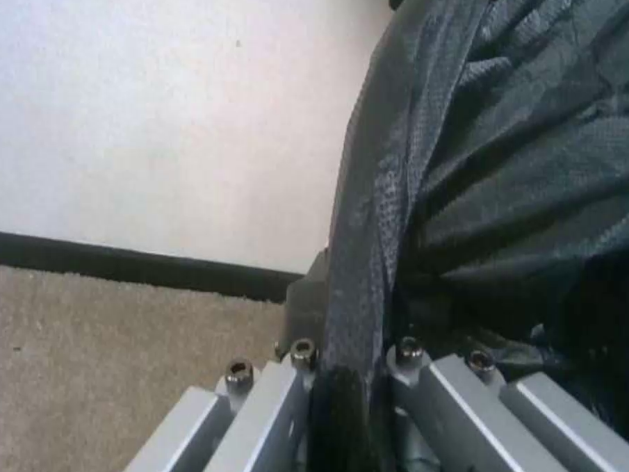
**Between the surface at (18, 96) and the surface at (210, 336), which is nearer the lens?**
surface at (18, 96)

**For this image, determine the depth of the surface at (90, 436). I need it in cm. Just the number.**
43.3

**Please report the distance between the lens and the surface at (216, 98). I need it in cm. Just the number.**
40.4

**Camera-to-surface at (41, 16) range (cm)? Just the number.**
34.1

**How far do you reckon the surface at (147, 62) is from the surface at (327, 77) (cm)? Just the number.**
20.1

